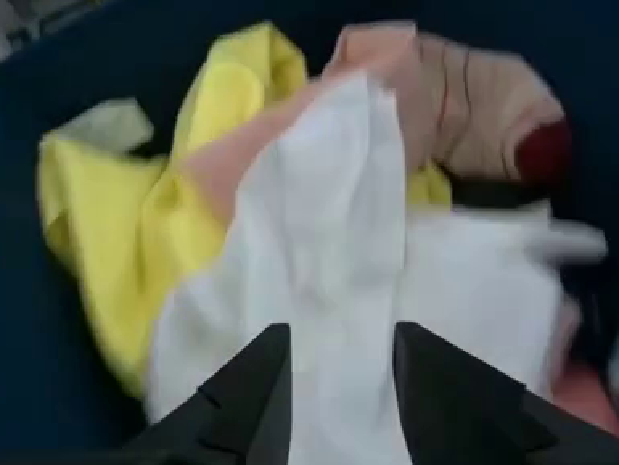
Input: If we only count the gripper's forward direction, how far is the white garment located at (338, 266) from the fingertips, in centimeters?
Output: 9.9
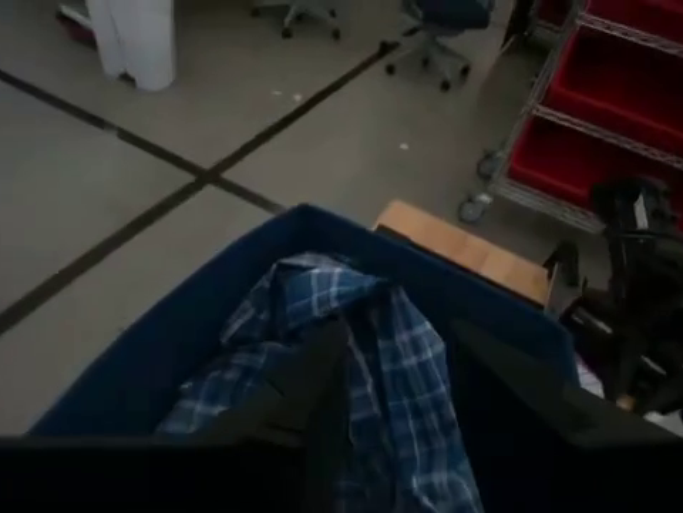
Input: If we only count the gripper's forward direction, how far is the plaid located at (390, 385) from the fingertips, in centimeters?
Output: 18.6
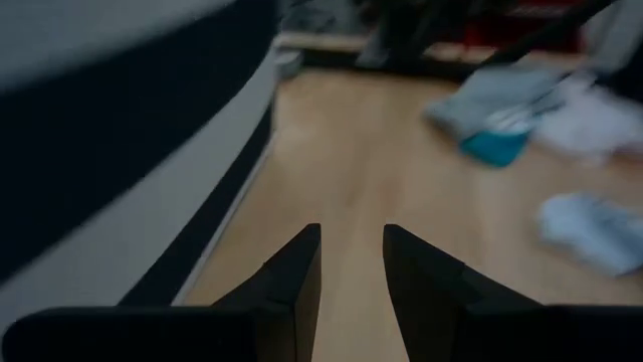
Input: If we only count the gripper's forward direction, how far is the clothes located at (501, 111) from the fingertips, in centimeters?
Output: 32.9
